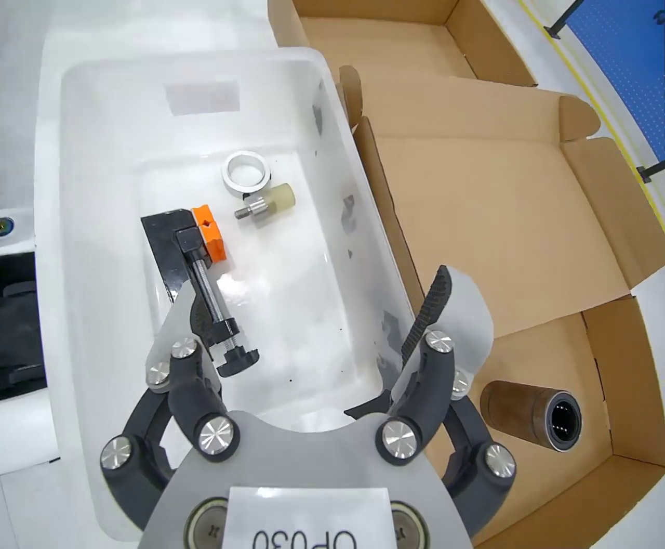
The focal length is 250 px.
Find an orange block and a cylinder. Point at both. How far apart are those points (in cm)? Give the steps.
Orange block: at (211, 234), depth ~ 19.2 cm
Cylinder: at (530, 416), depth ~ 20.4 cm
Difference in the image plane ~ 30.5 cm
Depth difference = 20.4 - 19.2 = 1.2 cm
Straight-line distance = sqrt(difference in the image plane**2 + depth difference**2) = sqrt(30.5**2 + 1.2**2) = 30.5 cm
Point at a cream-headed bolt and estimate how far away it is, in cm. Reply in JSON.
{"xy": [268, 204], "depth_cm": 24.0}
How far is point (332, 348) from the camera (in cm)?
23.0
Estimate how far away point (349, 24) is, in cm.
34.3
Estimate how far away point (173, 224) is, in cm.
18.5
